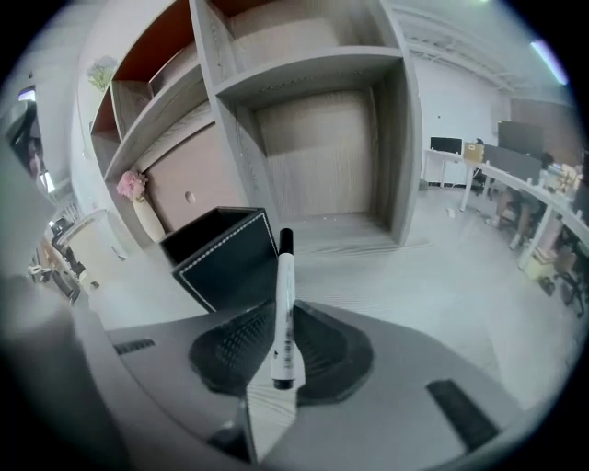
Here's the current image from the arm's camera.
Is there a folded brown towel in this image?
No

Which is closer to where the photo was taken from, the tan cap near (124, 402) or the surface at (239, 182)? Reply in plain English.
I don't see any tan cap in this image.

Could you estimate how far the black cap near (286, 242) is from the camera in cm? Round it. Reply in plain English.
The camera is 14 centimeters from the black cap near (286, 242).

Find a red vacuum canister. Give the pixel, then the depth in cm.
I can't find the red vacuum canister in this picture.

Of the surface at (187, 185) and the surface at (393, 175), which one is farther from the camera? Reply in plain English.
The surface at (187, 185), I'd say.

